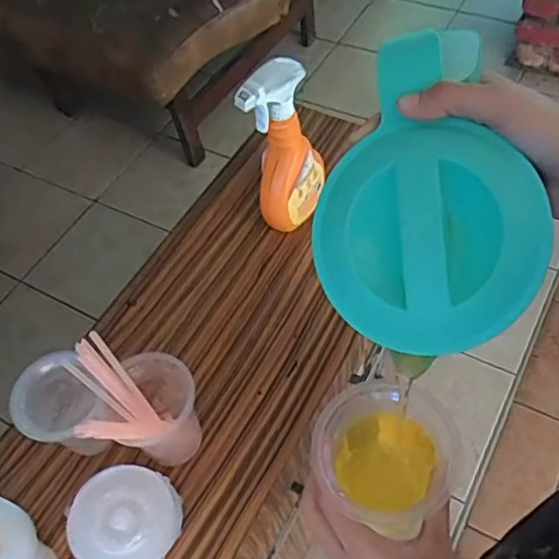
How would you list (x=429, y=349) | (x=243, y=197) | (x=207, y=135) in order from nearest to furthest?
(x=429, y=349) → (x=243, y=197) → (x=207, y=135)

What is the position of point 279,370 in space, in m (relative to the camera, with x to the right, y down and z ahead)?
(0.000, 0.104, 0.698)

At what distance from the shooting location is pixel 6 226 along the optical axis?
4.830ft

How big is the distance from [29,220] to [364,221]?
1347 millimetres

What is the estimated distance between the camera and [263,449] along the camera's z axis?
65.4 centimetres

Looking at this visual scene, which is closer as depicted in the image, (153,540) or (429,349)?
(429,349)

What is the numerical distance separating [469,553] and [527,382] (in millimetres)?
396

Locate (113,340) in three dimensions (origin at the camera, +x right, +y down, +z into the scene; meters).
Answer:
(-0.202, 0.074, 0.760)

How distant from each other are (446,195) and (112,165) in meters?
1.604

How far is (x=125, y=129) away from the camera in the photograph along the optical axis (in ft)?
6.066

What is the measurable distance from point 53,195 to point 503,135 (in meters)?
1.536

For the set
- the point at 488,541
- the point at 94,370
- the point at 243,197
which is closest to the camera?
the point at 94,370

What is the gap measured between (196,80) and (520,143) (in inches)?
52.83

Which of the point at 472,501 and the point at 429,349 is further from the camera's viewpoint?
the point at 472,501

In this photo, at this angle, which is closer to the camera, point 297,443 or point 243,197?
point 297,443

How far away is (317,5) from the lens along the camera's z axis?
210.6 centimetres

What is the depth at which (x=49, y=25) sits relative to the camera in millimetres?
1513

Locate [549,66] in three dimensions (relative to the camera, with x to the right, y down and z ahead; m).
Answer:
(0.773, -0.611, 1.724)

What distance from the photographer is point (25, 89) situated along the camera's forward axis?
202.6 cm

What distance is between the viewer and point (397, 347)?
319 mm

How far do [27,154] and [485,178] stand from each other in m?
1.831

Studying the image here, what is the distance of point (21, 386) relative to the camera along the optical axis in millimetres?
593

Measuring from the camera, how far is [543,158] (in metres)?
0.295
